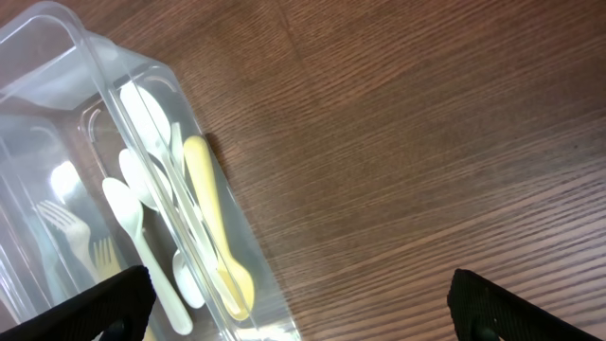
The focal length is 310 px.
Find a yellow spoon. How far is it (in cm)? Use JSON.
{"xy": [196, 151], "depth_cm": 24.8}
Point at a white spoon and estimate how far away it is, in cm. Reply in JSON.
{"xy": [125, 205], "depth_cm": 26.8}
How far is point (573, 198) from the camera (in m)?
0.213
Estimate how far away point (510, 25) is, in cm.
20.6
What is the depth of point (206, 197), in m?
0.250
